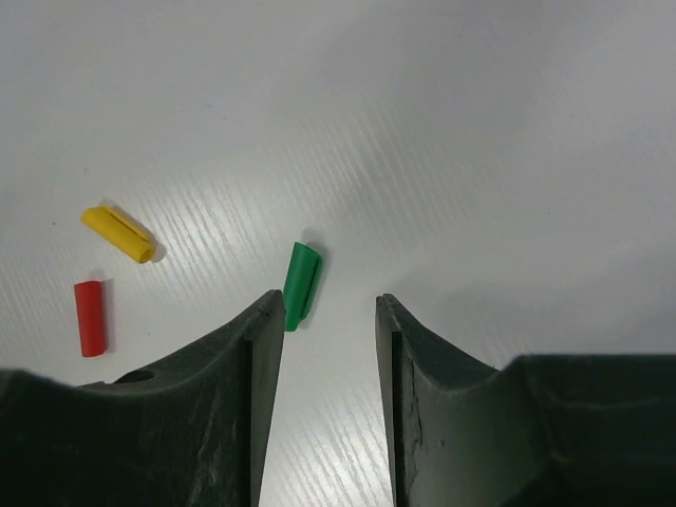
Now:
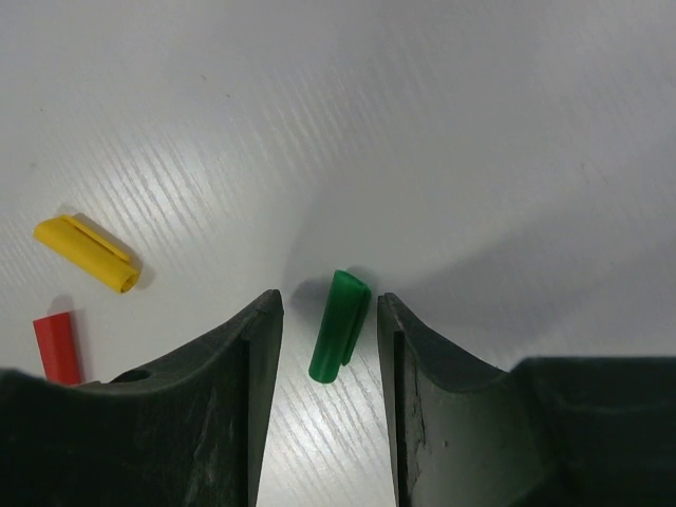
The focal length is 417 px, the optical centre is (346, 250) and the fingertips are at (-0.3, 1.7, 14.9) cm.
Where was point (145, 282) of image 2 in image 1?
[159, 256]
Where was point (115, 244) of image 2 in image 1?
[139, 228]
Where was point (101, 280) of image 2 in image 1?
[126, 253]
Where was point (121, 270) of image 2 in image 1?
[140, 245]
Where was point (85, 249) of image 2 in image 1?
[116, 229]
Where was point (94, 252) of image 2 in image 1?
[123, 232]
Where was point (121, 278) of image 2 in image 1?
[140, 250]
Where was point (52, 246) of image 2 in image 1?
[92, 227]
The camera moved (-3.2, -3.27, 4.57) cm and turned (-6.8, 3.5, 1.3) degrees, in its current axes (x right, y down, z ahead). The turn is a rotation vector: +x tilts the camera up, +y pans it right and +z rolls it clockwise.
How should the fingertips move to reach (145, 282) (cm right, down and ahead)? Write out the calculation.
Match in image 1: (159, 256)
Lens distortion: small
With the camera's turn undone = (159, 256) rotated by (6.8, -3.5, -1.3) degrees = (126, 210)
Shift in y = 210 - 282 = -72 px
Pixels from centre = 210 - 250 = -40 px
Depth = (focal length · move down - pixels from centre · move ahead) / shift = (417 · (-3.27) - (-40) · 4.57) / (-72) = (-1363.59 - (-182.8)) / (-72) = -1180.79 / (-72) = 16.4 cm
Right of the camera = (x - centre x) · depth / focal length = (145 - 346) · 16.4 / 417 = -7.9 cm
Down from the camera = (y - centre y) · depth / focal length = (282 - 250) · 16.4 / 417 = 1.3 cm
From the fingertips = (right, down, depth) - fingertips = (-7.9, 1.3, 16.4) - (-0.3, 1.7, 14.9) = (-7.6, -0.4, 1.5) cm
Would closing now pinch that exact spot? no
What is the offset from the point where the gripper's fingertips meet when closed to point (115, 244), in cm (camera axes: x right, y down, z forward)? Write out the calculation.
Match in image 1: (139, 228)
Lens distortion: small
With the camera's turn undone = (139, 228) rotated by (6.8, -3.5, -1.3) degrees = (102, 181)
Shift in y = 181 - 244 = -63 px
Pixels from centre = 181 - 250 = -69 px
Depth = (focal length · move down - pixels from centre · move ahead) / shift = (417 · (-3.27) - (-69) · 4.57) / (-63) = (-1363.59 - (-315.33)) / (-63) = -1048.26 / (-63) = 16.6 cm
Right of the camera = (x - centre x) · depth / focal length = (115 - 346) · 16.6 / 417 = -9.2 cm
Down from the camera = (y - centre y) · depth / focal length = (244 - 250) · 16.6 / 417 = -0.2 cm
From the fingertips = (right, down, depth) - fingertips = (-9.2, -0.2, 16.6) - (-0.3, 1.7, 14.9) = (-8.9, -1.9, 1.7) cm
Would closing now pinch that exact spot? no
